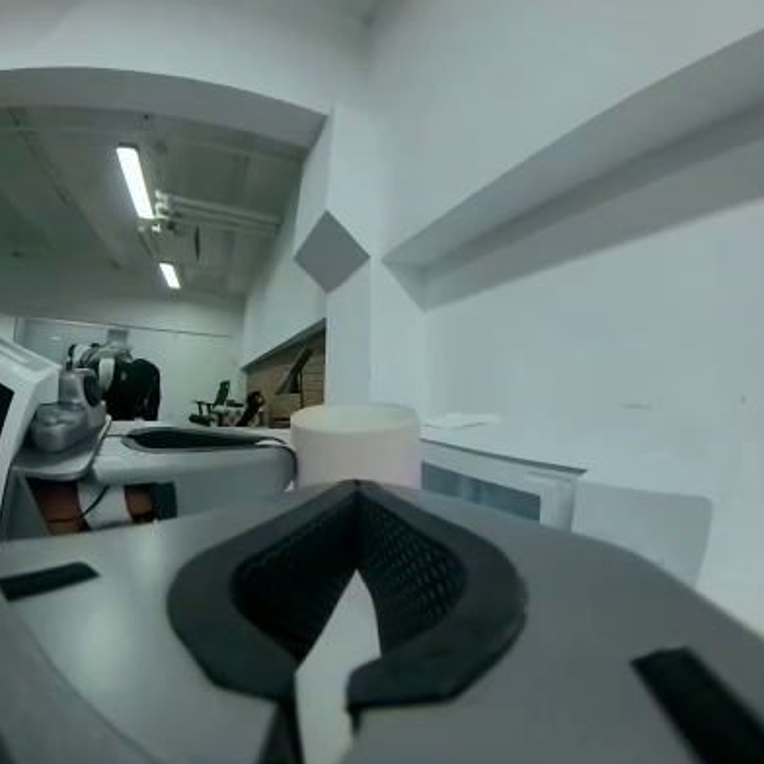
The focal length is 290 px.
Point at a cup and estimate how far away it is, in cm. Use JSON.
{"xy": [355, 445], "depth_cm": 15.8}
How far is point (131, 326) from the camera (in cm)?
448.3
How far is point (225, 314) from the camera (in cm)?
521.3
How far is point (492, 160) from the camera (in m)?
0.517
